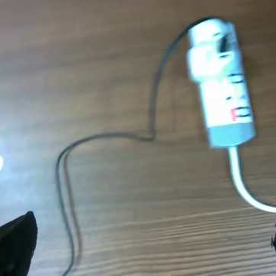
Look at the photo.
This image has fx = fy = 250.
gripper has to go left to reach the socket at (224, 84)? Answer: No.
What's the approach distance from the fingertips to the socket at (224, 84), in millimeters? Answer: 306 millimeters ahead.
